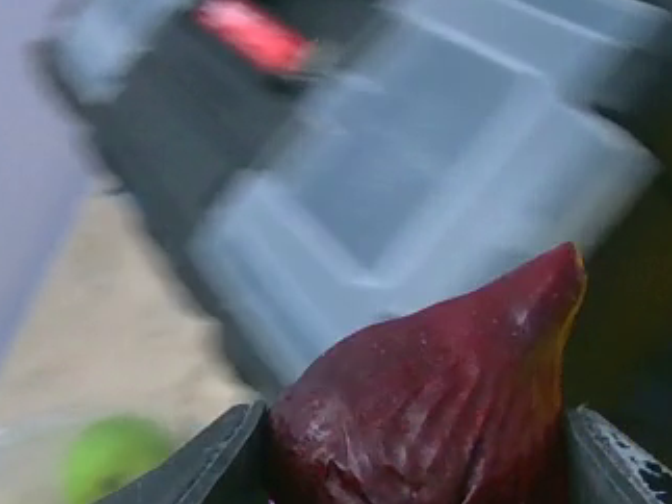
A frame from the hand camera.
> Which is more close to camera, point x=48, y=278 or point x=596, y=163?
point x=596, y=163
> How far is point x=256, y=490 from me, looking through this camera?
0.114 metres
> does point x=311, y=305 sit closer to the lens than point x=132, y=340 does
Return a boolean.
true
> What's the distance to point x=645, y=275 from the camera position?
0.240 metres
